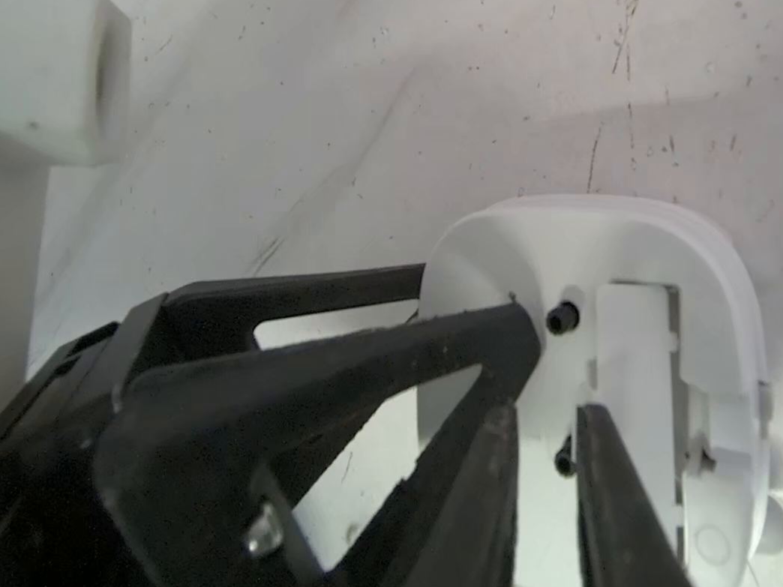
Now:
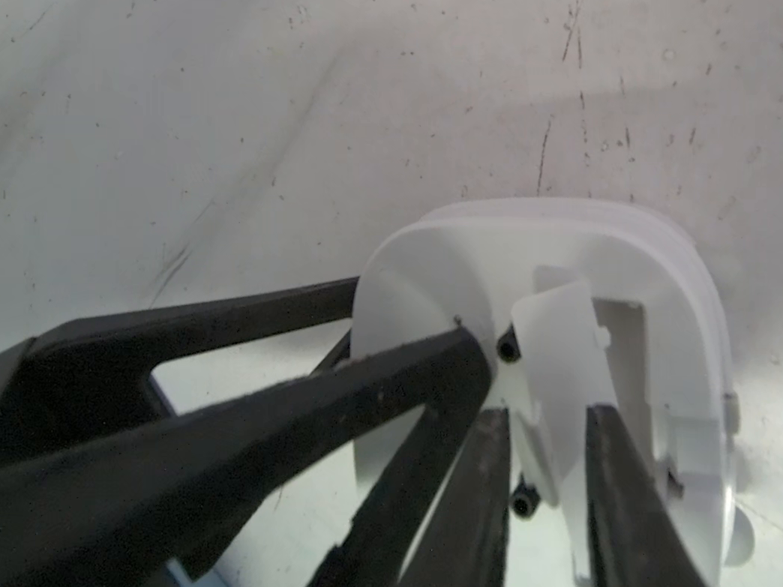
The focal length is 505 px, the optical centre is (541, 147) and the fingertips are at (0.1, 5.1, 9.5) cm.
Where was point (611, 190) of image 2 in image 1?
[656, 192]
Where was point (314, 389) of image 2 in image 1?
[392, 336]
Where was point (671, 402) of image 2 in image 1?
[705, 383]
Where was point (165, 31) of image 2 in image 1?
[269, 50]
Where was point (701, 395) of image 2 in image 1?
[733, 378]
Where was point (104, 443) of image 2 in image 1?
[232, 359]
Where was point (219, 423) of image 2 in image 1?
[318, 353]
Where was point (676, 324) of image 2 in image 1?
[710, 310]
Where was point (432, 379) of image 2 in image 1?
[488, 343]
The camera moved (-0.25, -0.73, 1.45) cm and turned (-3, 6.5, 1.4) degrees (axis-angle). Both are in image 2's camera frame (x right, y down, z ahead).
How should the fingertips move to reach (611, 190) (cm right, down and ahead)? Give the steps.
Same point in image 1: (656, 192)
Lens distortion: small
Without the rotation = (656, 192) rotated by (3, -6.5, -1.4) degrees = (597, 163)
Shift in y = 163 - 190 = -27 px
Pixels from centre = 163 - 147 = 16 px
Depth = (focal length * move down - pixels from centre * move ahead) / shift = (505 * (-0.73) - 16 * 1.45) / (-27) = (-368.65 - 23.2) / (-27) = -391.85 / (-27) = 14.5 cm
Right of the camera = (x - centre x) * depth / focal length = (611 - 541) * 14.5 / 505 = 2.0 cm
Down from the camera = (y - centre y) * depth / focal length = (190 - 147) * 14.5 / 505 = 1.2 cm
Offset = (right, down, depth) - fingertips = (2.0, 1.2, 14.5) - (0.1, 5.1, 9.5) = (1.9, -3.9, 5.0) cm
Is that point where the fingertips would close? no
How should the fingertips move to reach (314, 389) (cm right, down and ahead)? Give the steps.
Same point in image 1: (392, 336)
Lens distortion: small
Without the rotation = (392, 336) rotated by (3, -6.5, -1.4) degrees = (335, 318)
Shift in y = 318 - 389 = -71 px
Pixels from centre = 318 - 147 = 171 px
Depth = (focal length * move down - pixels from centre * move ahead) / shift = (505 * (-0.73) - 171 * 1.45) / (-71) = (-368.65 - 247.95) / (-71) = -616.6 / (-71) = 8.7 cm
Right of the camera ~ -3.9 cm
Down from the camera ~ 3.9 cm
Offset = (right, down, depth) - fingertips = (-3.9, 3.9, 8.7) - (0.1, 5.1, 9.5) = (-4.0, -1.2, -0.8) cm
Is that point where the fingertips would close? maybe
